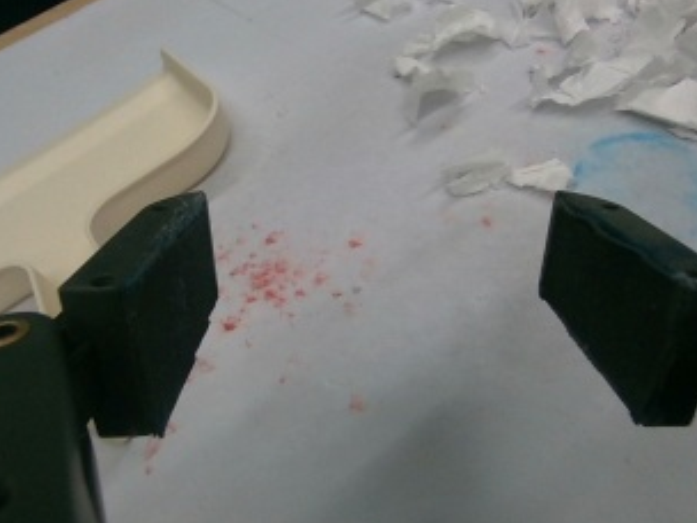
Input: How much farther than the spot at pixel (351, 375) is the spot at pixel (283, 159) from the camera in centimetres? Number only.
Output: 6.6
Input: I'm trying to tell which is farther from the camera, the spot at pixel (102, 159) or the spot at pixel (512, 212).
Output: spot at pixel (102, 159)
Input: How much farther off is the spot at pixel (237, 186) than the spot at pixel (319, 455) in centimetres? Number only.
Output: 7.3
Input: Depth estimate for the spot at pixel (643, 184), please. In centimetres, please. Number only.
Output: 16.2
